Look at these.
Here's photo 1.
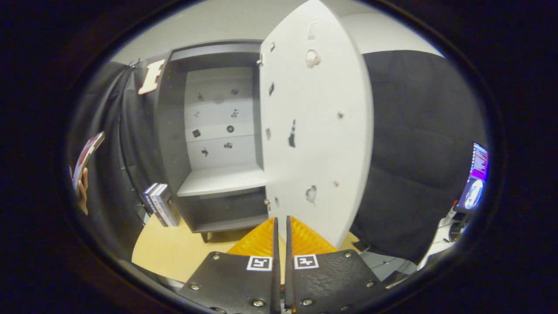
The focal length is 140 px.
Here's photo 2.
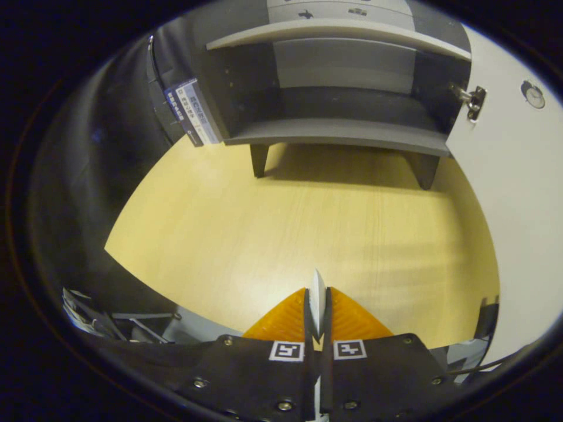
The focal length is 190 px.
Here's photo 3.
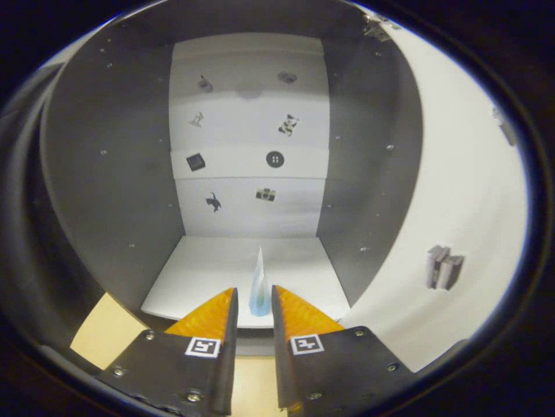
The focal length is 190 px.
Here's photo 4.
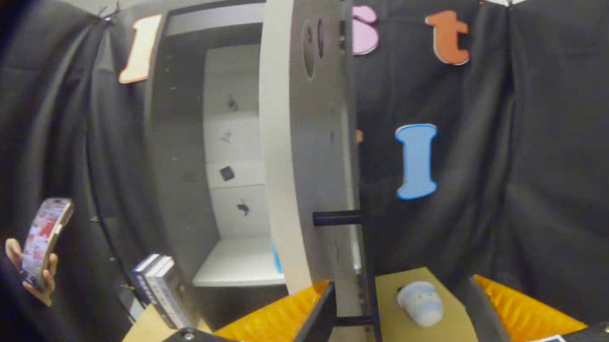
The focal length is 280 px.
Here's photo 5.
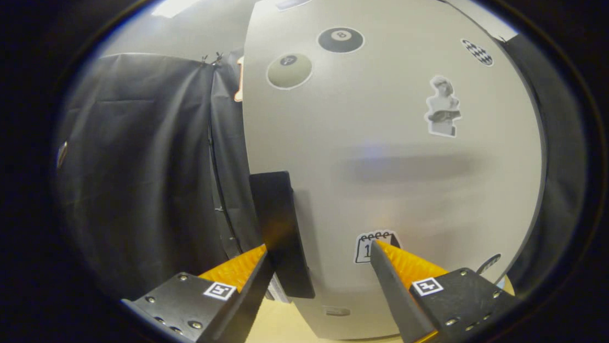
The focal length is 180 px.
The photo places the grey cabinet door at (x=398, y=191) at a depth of 13 cm.
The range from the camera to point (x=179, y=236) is 43 cm.
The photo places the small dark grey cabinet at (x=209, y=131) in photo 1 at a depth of 62 cm.
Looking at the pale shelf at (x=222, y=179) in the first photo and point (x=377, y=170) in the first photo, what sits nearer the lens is the pale shelf at (x=222, y=179) in the first photo.
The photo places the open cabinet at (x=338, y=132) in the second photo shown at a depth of 24 cm.
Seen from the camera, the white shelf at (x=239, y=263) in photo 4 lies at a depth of 60 cm.
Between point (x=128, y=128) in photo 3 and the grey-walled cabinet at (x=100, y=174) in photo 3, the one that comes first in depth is the grey-walled cabinet at (x=100, y=174) in photo 3.
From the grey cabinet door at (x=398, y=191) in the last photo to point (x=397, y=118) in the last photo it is 7 cm.
